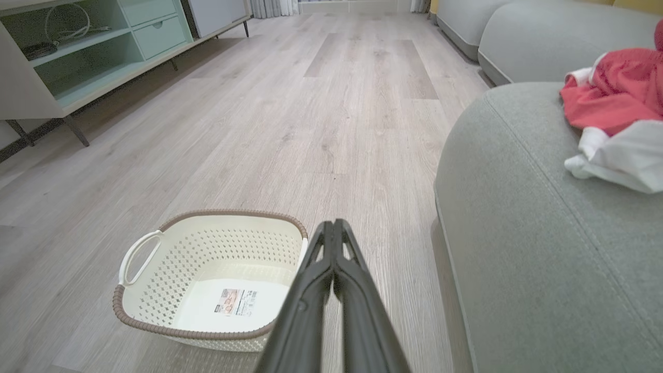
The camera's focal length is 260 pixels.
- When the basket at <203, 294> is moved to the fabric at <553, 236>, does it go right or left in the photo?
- right
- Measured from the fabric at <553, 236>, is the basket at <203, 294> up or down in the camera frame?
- down
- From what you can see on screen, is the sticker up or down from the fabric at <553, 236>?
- down
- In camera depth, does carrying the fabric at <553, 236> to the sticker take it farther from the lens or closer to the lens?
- farther
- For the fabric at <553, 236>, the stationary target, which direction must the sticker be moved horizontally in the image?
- right
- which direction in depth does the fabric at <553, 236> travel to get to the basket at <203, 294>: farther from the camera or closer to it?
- farther
